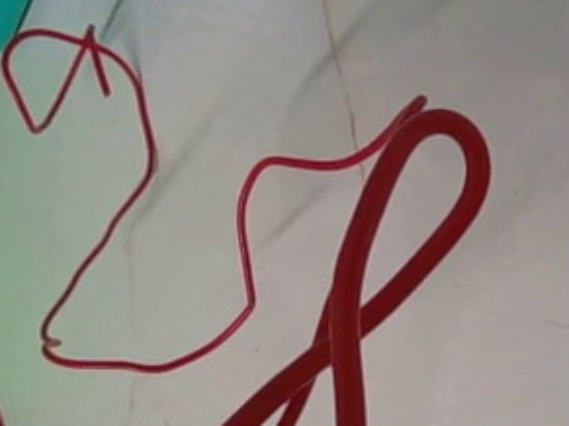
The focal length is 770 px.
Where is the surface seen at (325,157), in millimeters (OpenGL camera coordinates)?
(10, 14, -189)

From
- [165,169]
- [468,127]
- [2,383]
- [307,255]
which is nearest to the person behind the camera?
[468,127]

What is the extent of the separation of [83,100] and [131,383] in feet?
0.322

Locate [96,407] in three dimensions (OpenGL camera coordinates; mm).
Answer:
(-69, -72, -295)

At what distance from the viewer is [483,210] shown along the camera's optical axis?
16.1 centimetres

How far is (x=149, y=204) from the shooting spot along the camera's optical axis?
24.3cm

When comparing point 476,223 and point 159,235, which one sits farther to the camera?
point 159,235

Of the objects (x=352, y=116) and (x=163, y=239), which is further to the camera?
(x=163, y=239)

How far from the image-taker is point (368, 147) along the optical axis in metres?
0.179

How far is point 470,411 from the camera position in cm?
17.6

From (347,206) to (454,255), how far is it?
0.031 meters

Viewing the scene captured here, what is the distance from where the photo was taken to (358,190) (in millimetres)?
184

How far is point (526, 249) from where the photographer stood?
15.6 centimetres

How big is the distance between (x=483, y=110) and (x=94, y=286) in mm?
168

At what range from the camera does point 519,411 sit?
0.545 feet

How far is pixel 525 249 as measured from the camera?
0.513ft

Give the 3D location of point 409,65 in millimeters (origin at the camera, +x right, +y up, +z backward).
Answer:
(28, 32, -166)

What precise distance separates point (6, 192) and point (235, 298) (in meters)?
0.124

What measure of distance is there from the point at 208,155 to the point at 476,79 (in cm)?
8.8

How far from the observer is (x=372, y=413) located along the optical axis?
19.8 centimetres

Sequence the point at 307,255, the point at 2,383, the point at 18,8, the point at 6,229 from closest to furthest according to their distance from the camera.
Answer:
the point at 307,255 < the point at 18,8 < the point at 6,229 < the point at 2,383

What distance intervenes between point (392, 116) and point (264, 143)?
0.138 feet

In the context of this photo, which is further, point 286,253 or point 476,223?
point 286,253
